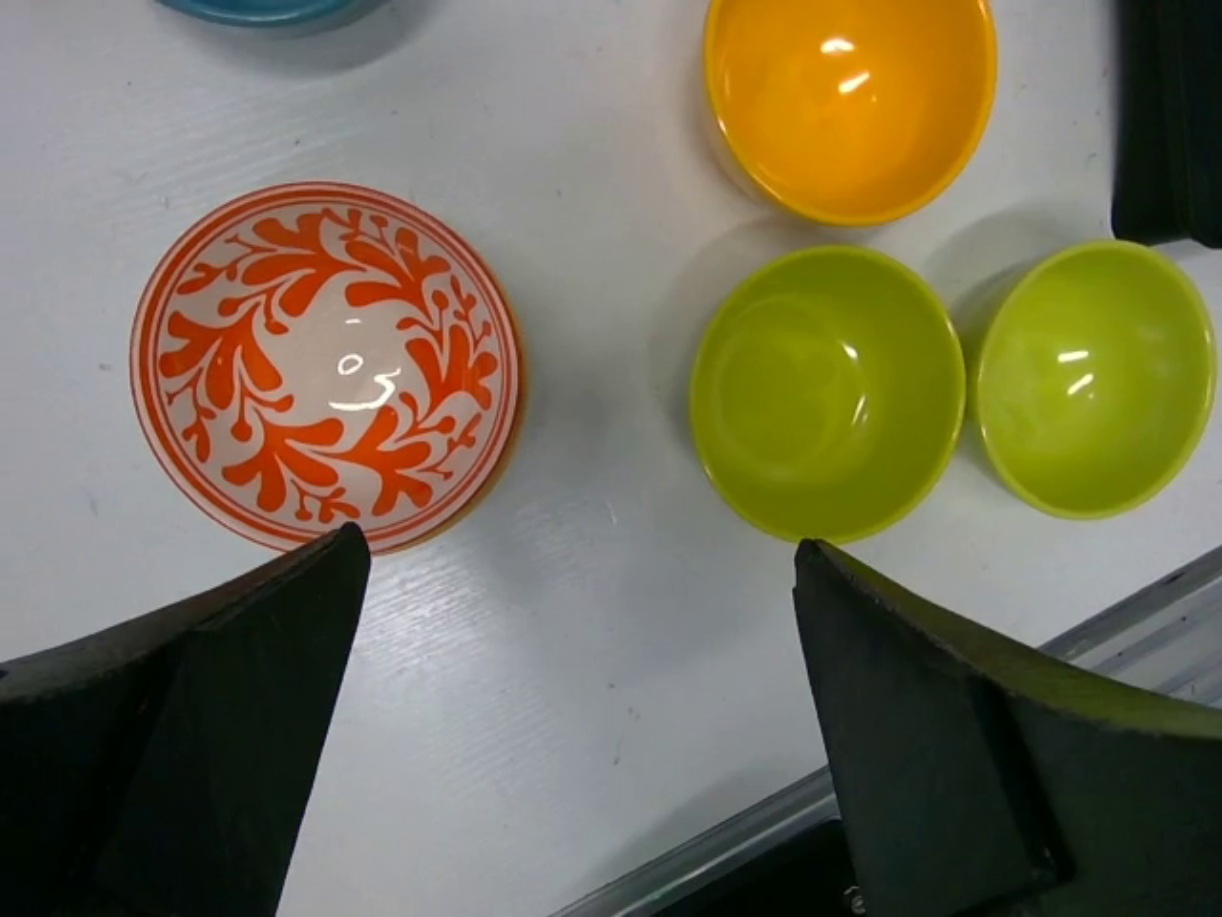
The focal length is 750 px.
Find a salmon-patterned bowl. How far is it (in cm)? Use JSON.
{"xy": [325, 363], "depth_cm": 27.2}
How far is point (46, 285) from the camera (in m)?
0.27
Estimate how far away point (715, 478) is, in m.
0.28
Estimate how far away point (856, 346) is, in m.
0.32
